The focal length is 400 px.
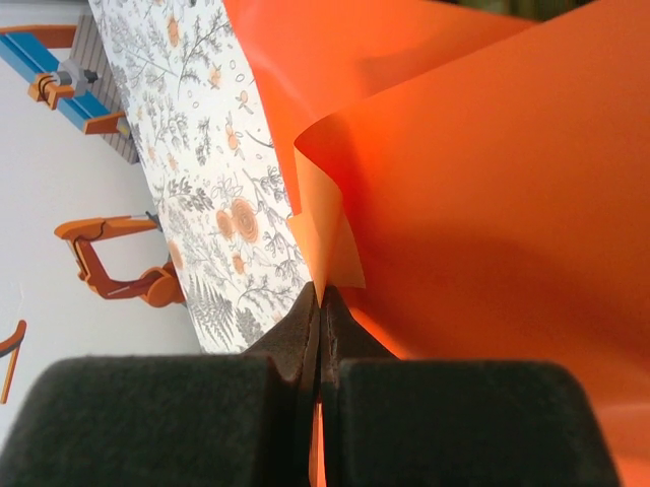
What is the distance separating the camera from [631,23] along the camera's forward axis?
10.4 centimetres

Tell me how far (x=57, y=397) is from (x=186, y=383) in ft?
0.034

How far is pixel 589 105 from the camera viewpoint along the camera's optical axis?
115 mm

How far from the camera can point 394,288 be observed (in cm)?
16.0

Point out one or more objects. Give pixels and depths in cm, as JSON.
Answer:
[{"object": "paper", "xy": [488, 203], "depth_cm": 13.8}]

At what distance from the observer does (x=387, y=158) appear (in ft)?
0.505

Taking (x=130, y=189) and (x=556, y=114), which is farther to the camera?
(x=130, y=189)

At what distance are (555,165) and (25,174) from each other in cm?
56.5

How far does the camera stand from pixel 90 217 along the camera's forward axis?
1.731 ft

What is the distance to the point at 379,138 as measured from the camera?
0.154 metres

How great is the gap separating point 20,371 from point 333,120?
54.9 cm

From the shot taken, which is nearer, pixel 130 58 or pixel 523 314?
pixel 523 314

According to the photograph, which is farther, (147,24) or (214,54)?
(147,24)

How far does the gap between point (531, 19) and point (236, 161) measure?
9.17 inches

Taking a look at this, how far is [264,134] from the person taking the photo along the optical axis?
0.896 feet

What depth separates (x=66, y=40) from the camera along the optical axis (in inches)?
19.44

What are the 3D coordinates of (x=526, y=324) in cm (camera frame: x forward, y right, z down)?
(14.2, 7.2, 2.9)

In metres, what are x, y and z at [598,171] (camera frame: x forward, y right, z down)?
(0.118, 0.081, -0.021)
